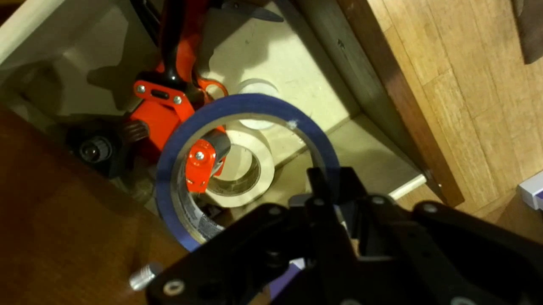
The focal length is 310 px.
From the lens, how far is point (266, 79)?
38.5 centimetres

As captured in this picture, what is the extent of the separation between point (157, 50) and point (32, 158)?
0.691ft

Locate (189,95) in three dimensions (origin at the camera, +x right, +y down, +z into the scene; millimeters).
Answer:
(-82, -57, 304)

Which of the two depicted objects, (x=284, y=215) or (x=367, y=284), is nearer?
(x=367, y=284)

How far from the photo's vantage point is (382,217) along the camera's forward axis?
0.12m

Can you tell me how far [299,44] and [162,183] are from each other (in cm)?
26.7

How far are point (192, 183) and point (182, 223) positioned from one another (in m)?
0.15

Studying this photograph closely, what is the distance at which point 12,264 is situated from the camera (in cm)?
13.9

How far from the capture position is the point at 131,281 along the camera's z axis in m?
0.18

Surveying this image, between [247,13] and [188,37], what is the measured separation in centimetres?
8.0

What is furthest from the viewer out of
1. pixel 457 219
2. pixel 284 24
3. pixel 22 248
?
pixel 284 24

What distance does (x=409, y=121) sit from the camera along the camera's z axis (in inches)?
9.27

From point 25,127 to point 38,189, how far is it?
47mm

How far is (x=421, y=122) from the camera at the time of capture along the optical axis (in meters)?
0.24

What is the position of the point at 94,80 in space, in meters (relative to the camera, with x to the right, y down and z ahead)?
(-0.207, -0.085, 0.362)

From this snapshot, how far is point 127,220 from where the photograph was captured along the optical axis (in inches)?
8.30

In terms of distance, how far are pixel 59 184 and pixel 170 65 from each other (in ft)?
0.50

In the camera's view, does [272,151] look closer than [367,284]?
No

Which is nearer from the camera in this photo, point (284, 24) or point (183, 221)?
point (183, 221)

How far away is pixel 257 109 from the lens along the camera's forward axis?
16.3 centimetres

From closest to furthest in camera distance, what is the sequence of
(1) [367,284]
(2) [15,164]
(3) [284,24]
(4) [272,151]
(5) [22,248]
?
(1) [367,284], (5) [22,248], (2) [15,164], (3) [284,24], (4) [272,151]

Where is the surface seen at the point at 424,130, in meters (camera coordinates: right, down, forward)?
(0.118, -0.019, 0.244)

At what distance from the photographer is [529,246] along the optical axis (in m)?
0.10
